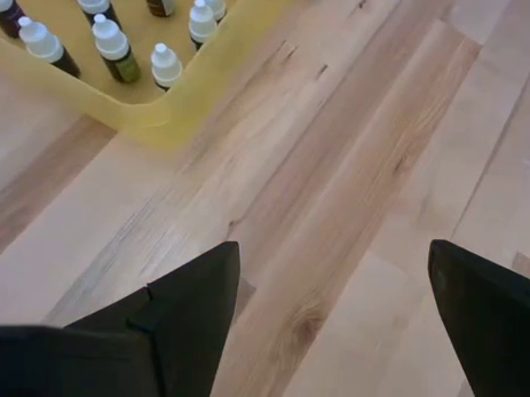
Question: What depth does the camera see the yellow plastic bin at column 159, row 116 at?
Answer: 193 millimetres

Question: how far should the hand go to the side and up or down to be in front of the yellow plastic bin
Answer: Left: 85 millimetres, then up: 28 millimetres

